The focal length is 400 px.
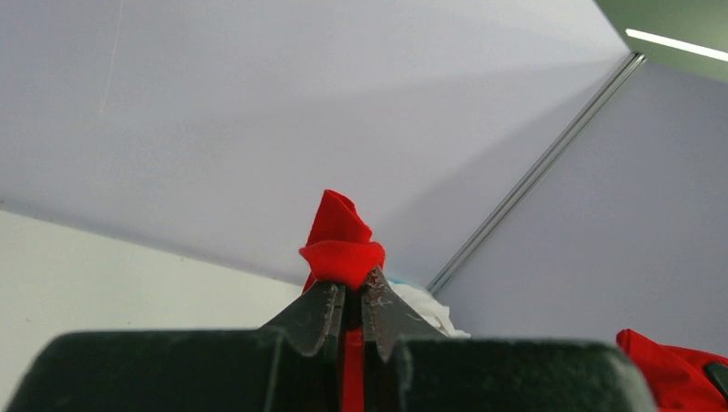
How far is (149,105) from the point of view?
67.3 centimetres

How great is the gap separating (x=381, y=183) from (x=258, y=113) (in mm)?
333

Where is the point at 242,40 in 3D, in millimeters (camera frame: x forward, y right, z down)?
(668, -206, -279)

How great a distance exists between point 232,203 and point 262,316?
0.25 meters

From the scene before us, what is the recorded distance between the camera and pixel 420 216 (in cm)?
105.7

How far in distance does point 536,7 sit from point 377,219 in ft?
1.90

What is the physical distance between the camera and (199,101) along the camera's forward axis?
2.294 ft

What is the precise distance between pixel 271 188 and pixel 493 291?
66.2cm

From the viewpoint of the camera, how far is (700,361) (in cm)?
42.1

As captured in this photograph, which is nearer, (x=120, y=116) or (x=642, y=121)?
(x=120, y=116)

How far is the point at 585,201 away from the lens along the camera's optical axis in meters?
0.99

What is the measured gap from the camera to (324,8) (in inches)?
26.92

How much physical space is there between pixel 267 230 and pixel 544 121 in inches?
29.25

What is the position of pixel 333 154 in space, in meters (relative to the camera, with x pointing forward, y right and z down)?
(0.855, -0.067, -0.111)

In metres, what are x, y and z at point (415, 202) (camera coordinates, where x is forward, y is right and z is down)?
(1.020, 0.130, -0.008)

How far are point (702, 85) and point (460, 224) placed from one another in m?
0.63

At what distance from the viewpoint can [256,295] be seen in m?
0.88

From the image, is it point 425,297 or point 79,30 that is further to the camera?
point 425,297

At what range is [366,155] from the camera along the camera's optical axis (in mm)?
887

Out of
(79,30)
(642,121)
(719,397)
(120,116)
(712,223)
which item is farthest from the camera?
(642,121)

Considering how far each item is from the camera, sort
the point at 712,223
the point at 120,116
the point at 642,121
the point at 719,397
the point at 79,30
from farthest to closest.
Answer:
the point at 642,121 > the point at 712,223 > the point at 120,116 > the point at 79,30 > the point at 719,397

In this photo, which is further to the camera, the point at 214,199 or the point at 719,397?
the point at 214,199

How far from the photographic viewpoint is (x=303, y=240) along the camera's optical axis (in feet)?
3.16
